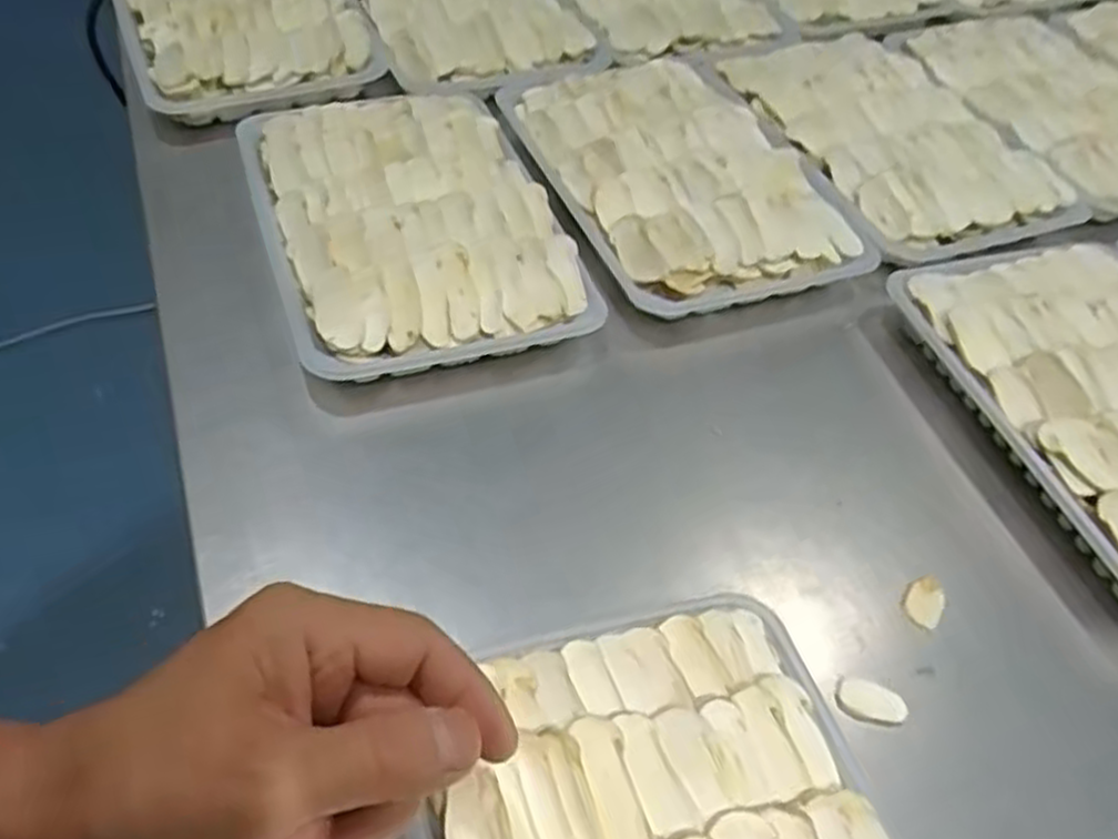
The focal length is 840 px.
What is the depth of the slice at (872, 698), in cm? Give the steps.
Edge pixels: (834, 692), (908, 713)
True span ≈ 3.1 cm
Apparent span = sqrt((908 - 834)^2 + (713 - 692)^2) = 77 px
Distance from the camera = focal length * true span / apparent span = 840 * 3.1 / 77 = 33.8 cm
